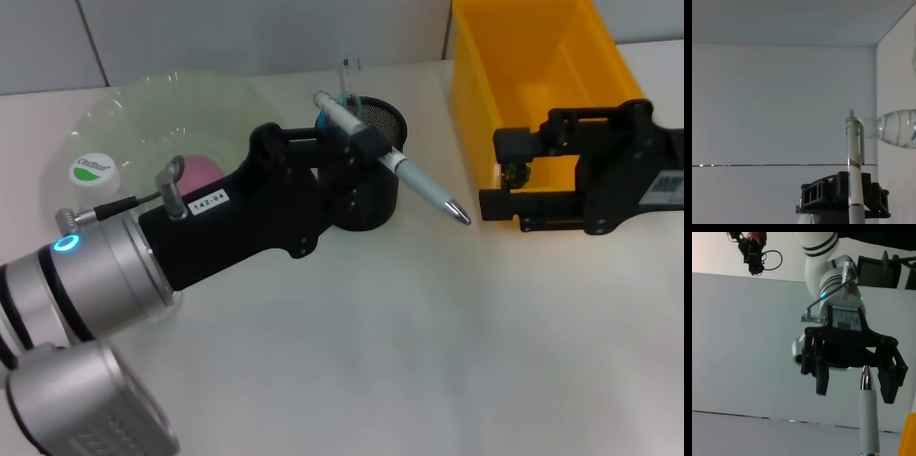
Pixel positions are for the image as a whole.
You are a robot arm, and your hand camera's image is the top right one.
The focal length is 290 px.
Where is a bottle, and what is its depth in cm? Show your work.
Pixel: (910, 129)
Opposite edges: (902, 109), (902, 147)
Size in pixels = 147 - 109 = 38 px
Physical size ≈ 5.7 cm
Distance from the camera = focal length × physical size / size in pixels = 290 × 5.7 / 38 = 43.5 cm
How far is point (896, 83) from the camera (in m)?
0.754
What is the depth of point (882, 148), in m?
0.840
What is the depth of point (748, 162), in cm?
87.1
